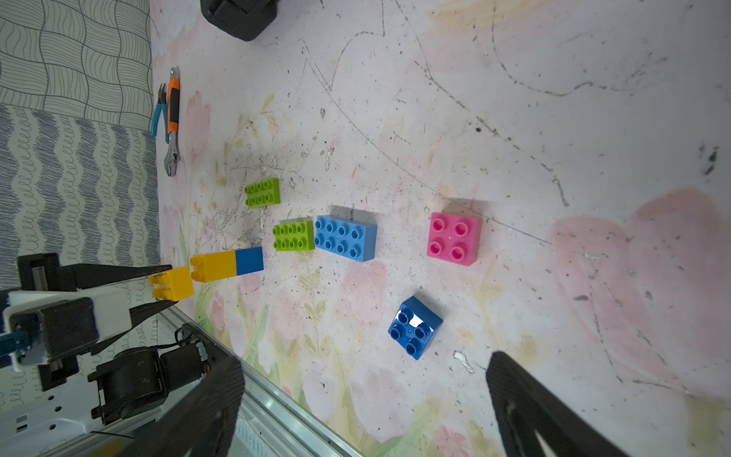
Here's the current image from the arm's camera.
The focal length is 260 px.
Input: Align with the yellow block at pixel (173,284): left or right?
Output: left
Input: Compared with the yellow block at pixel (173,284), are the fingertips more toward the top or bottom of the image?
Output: Bottom
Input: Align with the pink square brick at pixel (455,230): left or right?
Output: right
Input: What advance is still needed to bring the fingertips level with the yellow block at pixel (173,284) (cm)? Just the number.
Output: 15.4
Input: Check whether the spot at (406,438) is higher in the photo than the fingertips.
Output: No
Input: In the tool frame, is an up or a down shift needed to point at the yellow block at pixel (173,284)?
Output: down
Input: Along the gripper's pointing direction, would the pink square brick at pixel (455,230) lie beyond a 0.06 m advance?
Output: Yes
